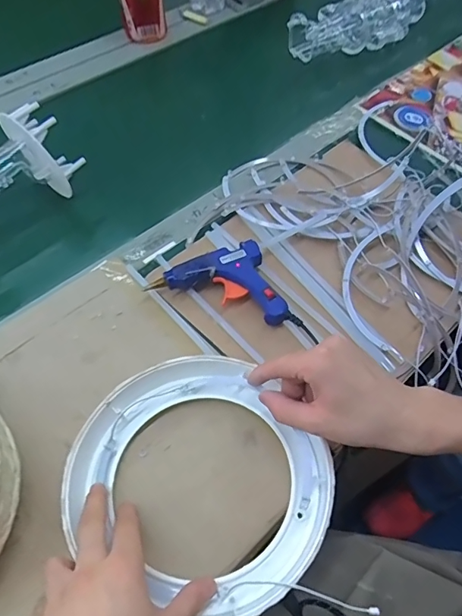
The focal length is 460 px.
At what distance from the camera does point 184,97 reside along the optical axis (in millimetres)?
907

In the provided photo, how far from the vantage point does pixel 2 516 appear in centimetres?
34.3

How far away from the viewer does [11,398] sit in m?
0.446

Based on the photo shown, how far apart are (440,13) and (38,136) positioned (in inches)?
32.73

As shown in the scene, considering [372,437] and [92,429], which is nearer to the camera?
[372,437]

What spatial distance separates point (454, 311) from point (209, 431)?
0.292m

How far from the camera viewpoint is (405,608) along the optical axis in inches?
15.80

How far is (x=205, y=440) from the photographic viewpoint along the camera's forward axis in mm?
417

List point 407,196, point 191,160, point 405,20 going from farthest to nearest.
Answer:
point 191,160 → point 405,20 → point 407,196

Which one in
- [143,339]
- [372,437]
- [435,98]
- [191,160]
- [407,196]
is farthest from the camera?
[191,160]

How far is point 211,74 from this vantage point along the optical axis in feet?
2.856

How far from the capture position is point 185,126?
0.936m

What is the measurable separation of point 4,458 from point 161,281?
23.0cm

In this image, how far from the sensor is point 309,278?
521 millimetres

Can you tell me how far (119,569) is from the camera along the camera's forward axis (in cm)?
29.7

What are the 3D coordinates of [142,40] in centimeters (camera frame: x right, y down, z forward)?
(-14.0, -43.2, 80.6)

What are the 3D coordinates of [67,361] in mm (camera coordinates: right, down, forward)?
(-161, 55, 472)

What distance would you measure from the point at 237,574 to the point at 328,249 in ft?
1.183

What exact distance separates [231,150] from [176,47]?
7.64 inches

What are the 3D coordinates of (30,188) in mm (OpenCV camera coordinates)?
(-239, -141, 596)

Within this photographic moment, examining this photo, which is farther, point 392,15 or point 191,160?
point 191,160

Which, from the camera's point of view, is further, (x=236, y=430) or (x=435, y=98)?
(x=435, y=98)

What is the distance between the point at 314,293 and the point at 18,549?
36.6 cm
